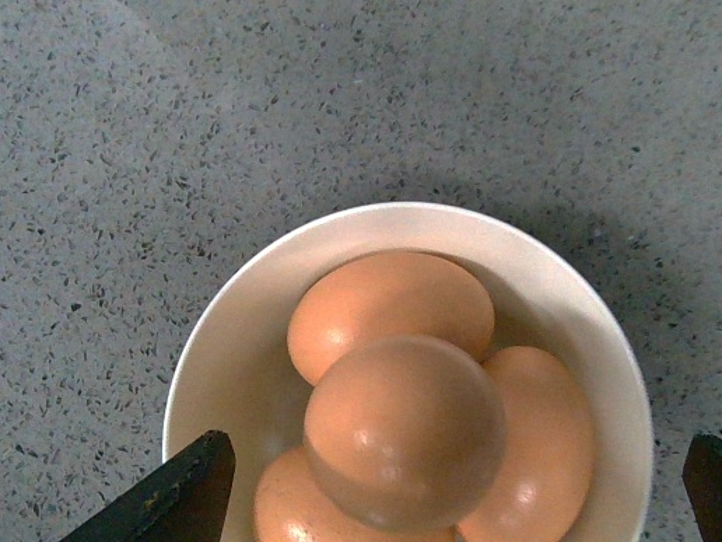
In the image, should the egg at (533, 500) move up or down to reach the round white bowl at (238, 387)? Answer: Up.
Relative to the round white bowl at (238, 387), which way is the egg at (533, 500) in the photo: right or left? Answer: Right.
